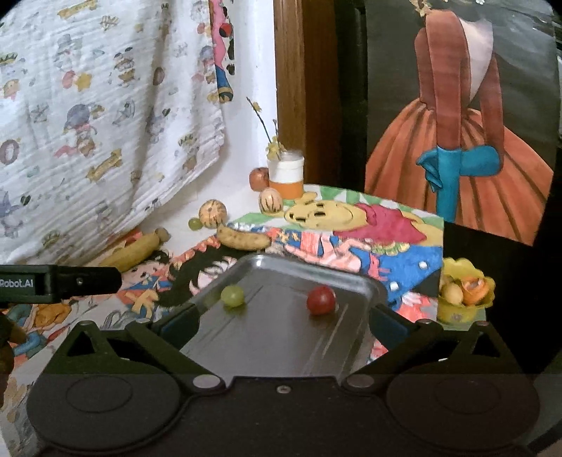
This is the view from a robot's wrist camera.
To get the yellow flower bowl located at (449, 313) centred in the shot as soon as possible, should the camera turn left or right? right
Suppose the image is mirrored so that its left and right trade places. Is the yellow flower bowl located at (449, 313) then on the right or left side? left
